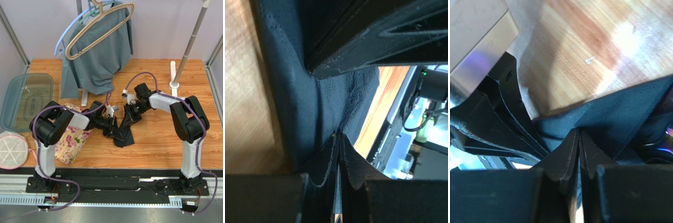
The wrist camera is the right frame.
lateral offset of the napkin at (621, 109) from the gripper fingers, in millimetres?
Around 26 millimetres to the right.
